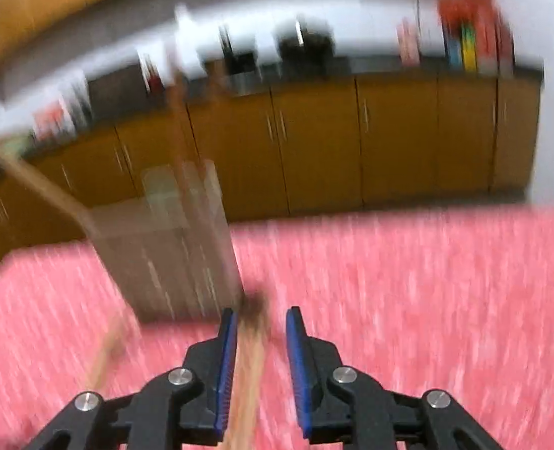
The camera's distance to the spot at pixel x=89, y=173 comes out to 4.6 feet.
The camera is separated from the spot at pixel x=347, y=141 by 4.5 feet.
Along the camera's viewing axis, the spot at pixel x=30, y=245 is 4.7 feet out.
The depth of the spot at pixel x=103, y=3 is 4.1 feet.
Along the camera's viewing axis, the spot at pixel x=343, y=208 is 5.1 feet out.
The spot at pixel x=154, y=448 and the spot at pixel x=103, y=3 are 6.7 feet apart.
